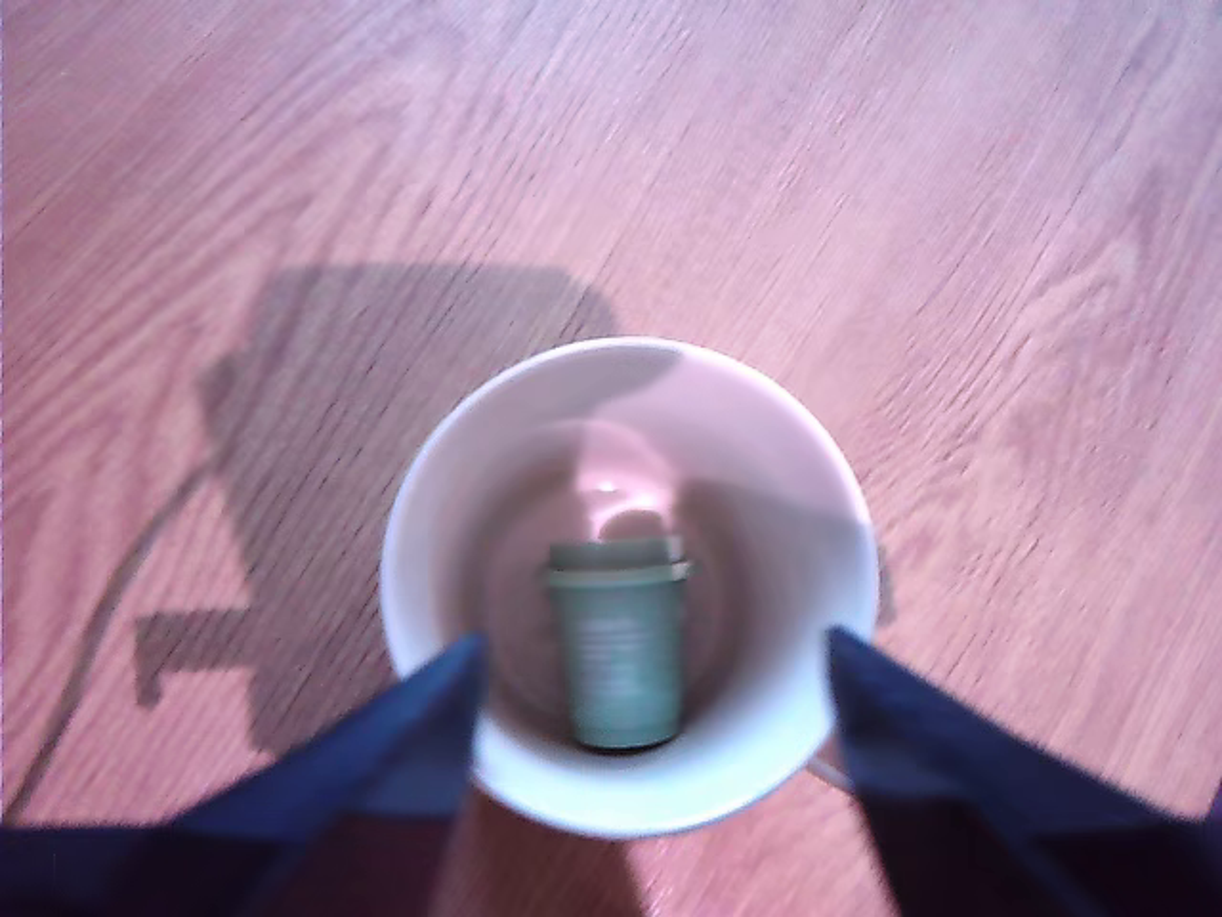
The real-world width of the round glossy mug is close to 82mm.
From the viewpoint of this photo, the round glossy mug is 185mm away.
